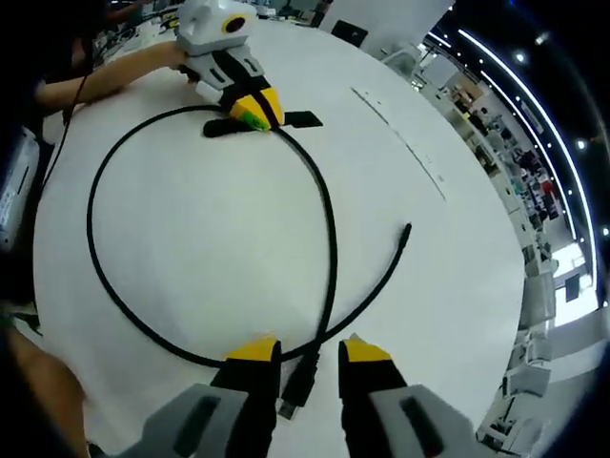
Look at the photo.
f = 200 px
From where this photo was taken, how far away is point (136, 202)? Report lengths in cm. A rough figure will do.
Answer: 12 centimetres
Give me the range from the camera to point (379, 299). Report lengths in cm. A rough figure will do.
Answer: 17 centimetres
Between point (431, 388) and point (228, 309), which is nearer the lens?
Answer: point (228, 309)
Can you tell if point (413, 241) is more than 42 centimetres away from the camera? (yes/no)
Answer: no
